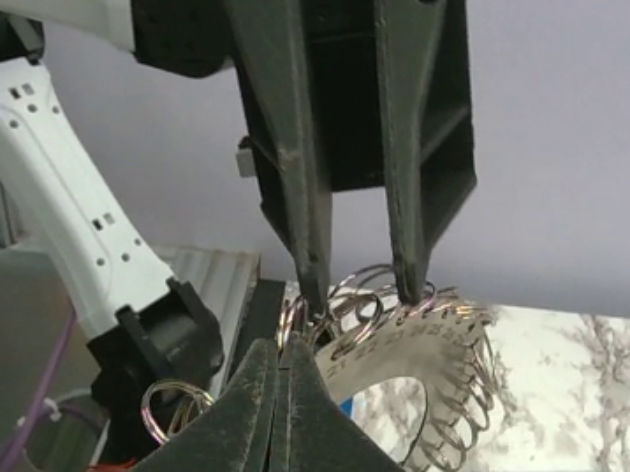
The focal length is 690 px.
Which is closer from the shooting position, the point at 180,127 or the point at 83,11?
the point at 83,11

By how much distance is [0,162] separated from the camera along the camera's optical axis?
0.470 meters

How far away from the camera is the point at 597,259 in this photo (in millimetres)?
781

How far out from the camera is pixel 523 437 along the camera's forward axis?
1.997 feet

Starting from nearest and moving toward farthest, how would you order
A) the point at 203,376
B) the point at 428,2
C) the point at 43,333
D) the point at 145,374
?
the point at 428,2
the point at 145,374
the point at 203,376
the point at 43,333

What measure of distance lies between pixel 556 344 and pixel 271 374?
0.662 m

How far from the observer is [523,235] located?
30.39 inches

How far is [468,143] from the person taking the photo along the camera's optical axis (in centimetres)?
21.7

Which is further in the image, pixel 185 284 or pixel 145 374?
pixel 185 284

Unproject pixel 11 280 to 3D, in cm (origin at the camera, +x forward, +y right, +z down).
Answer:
(73.5, -32.6, 4.8)

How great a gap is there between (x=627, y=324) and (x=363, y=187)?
63.8cm

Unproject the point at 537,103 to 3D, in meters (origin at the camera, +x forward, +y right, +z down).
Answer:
(0.693, 0.221, -0.132)

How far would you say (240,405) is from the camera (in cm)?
10.4

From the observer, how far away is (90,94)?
0.729 meters

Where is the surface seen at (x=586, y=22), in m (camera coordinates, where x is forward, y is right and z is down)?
(0.650, 0.253, -0.198)

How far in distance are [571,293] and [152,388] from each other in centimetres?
53.3

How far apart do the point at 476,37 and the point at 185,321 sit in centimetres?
38.8

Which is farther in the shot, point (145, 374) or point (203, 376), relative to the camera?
point (203, 376)

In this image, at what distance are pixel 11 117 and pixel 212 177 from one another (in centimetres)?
32.1

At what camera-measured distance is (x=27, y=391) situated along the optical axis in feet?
1.980

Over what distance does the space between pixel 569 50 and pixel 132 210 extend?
1.623ft

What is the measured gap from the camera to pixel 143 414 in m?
0.489

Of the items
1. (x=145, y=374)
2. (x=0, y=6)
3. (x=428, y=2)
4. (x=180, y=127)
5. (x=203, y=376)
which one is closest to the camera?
(x=428, y=2)
